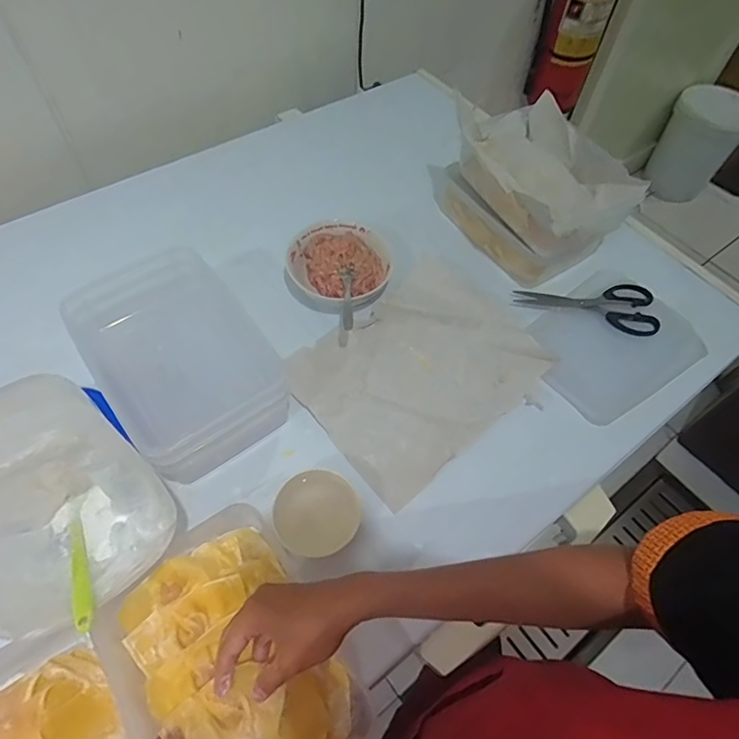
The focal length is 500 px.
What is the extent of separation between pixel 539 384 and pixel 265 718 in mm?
469

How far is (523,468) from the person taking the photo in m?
0.59

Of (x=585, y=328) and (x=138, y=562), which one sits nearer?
(x=138, y=562)

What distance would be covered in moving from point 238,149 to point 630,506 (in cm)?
136.5

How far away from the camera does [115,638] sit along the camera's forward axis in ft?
1.49

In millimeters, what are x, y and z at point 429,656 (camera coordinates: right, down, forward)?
(61, 291, 503)

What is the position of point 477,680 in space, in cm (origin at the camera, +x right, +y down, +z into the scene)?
(9.8, 28.1, 44.8)

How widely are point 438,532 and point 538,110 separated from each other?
63.6 centimetres

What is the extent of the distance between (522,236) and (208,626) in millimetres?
603

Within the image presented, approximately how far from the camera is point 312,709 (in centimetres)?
45.5

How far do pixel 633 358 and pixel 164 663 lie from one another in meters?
0.64

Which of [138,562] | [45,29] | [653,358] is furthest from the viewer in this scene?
[45,29]

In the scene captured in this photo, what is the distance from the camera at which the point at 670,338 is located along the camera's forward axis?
0.68 metres

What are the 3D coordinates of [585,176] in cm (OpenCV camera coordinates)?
(31.5, -28.2, 72.4)

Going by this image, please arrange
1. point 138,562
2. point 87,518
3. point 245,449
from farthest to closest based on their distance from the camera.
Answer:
1. point 245,449
2. point 87,518
3. point 138,562

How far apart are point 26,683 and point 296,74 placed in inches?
39.28

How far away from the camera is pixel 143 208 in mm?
887

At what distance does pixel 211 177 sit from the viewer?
914 millimetres

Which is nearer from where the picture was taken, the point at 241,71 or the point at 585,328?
the point at 585,328

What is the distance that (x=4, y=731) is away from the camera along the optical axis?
0.41 meters

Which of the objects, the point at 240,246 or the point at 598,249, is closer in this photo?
the point at 598,249

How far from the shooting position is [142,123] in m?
0.88

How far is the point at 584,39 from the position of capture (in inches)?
53.10
